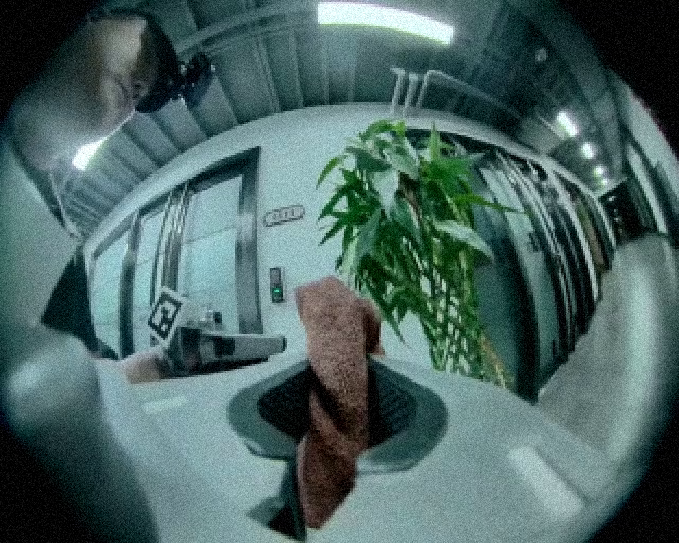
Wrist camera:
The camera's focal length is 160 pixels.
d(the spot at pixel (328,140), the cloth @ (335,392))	156.7 cm.
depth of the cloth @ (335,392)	7.3 cm.
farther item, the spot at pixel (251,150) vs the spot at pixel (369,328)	The spot at pixel (251,150).
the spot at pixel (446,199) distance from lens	36.9 cm.
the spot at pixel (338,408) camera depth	7.2 cm.
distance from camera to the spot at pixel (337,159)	55.0 cm.
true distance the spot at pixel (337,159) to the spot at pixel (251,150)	113.7 cm.
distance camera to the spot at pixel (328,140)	111.0 cm.
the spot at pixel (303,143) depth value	110.9 cm.
